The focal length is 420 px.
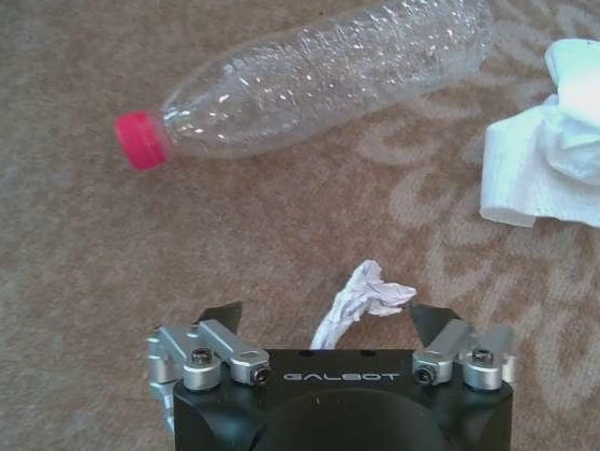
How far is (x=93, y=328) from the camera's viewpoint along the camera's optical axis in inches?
9.10

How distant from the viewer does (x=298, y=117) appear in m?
0.243

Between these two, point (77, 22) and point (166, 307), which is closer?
point (166, 307)

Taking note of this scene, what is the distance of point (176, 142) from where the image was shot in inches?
8.92

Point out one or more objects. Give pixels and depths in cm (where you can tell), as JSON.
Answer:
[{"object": "red cap", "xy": [142, 139], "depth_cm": 22.0}, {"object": "small crumpled white scrap", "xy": [364, 297], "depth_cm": 23.7}, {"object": "clear bottle", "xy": [322, 69]}, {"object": "white paper wad", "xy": [585, 133], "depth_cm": 23.6}]

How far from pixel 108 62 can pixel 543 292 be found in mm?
317

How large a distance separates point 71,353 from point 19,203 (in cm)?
9.4

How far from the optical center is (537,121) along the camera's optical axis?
249 mm

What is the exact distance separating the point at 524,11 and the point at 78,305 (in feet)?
1.239

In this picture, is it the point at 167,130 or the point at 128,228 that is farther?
the point at 128,228

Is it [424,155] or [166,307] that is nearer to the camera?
[166,307]

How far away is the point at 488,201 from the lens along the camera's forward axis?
25.5 centimetres

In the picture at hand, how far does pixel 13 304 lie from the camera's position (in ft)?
0.759

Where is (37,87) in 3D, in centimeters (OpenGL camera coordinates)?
(-17.0, 8.9, -27.0)

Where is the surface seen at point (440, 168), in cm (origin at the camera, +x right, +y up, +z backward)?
(9.3, 3.8, -27.6)

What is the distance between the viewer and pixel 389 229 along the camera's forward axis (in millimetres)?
261

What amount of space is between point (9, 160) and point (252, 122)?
0.153 meters

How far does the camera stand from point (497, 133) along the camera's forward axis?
258 millimetres
